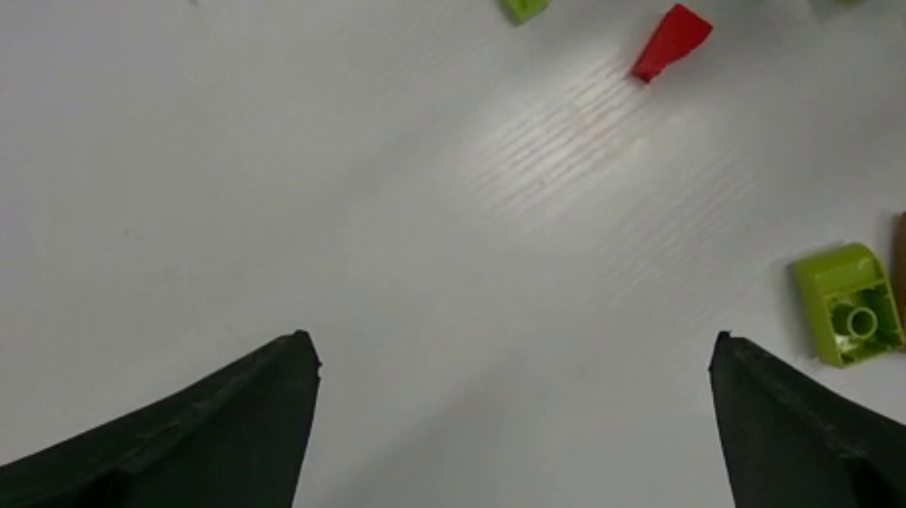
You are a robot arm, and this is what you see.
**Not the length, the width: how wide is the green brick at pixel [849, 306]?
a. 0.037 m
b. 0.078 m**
a. 0.037 m

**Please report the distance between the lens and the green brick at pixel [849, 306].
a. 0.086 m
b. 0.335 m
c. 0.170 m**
b. 0.335 m

